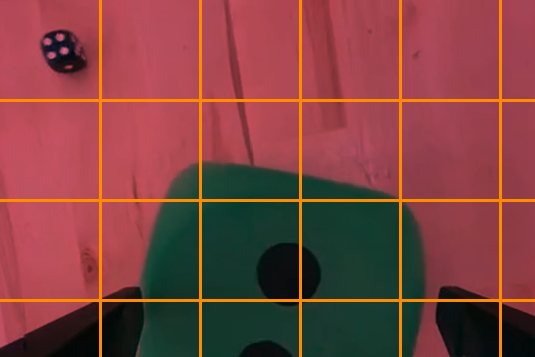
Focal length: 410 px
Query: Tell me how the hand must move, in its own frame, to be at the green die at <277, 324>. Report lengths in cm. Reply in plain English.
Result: 0.4 cm to the left, 0.4 cm down and 0.5 cm back from the fingertips.
